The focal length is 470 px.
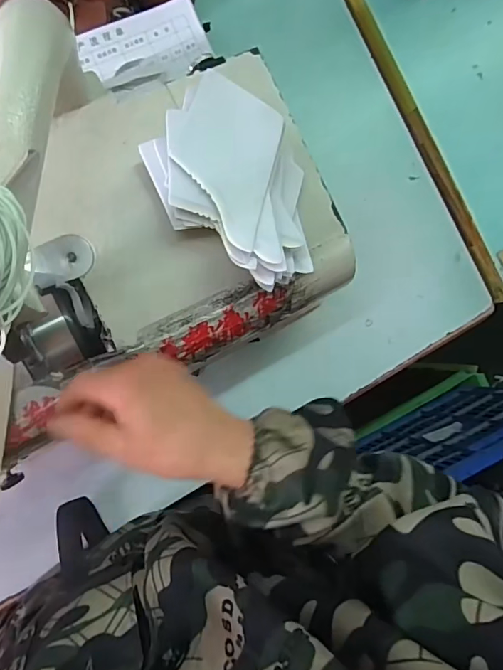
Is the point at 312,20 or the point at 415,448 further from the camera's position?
the point at 415,448

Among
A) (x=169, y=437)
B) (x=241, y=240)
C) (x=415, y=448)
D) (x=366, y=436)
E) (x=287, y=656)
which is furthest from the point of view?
(x=366, y=436)

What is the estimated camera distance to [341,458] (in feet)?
1.032

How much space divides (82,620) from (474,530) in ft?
0.831

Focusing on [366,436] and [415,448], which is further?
[366,436]

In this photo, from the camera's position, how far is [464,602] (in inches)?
9.94

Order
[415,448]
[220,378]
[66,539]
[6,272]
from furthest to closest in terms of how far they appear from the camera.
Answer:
1. [415,448]
2. [220,378]
3. [66,539]
4. [6,272]

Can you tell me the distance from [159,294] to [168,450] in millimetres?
135

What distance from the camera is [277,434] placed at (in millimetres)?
312

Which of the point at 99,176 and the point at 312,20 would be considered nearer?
the point at 99,176

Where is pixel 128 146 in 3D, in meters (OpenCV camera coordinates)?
(-0.101, -0.151, 0.366)

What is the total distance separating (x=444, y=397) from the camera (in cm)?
107.4

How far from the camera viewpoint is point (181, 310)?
14.74 inches

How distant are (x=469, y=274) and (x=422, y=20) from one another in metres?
0.326

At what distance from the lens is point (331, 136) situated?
0.591m

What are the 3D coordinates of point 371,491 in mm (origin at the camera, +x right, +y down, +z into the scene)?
(76, 103, 326)

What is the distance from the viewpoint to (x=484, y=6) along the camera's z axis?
0.638m

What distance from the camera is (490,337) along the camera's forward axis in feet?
5.105

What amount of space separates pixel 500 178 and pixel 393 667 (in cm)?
59.1

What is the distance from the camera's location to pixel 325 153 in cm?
59.1

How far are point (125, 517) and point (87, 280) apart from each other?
0.269 m

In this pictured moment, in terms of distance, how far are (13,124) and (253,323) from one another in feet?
0.766

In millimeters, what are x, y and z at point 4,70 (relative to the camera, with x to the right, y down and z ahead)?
(-133, -141, 236)
